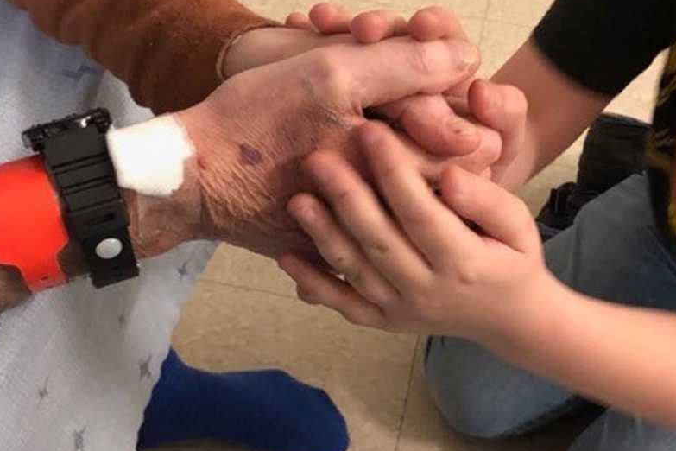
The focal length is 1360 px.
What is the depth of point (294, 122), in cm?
73.0
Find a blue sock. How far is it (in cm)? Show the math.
Pixel: (243, 412)
Opposite edges: (151, 400), (344, 427)
Size in the image = √((344 − 151)² + (427 − 400)²) = 195 px
Actual size ≈ 15.2 cm
Distance from the camera = focal length × actual size ÷ size in the image = 1360 × 15.2 ÷ 195 = 106.0 cm
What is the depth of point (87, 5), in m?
0.761
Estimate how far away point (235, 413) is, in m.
1.050
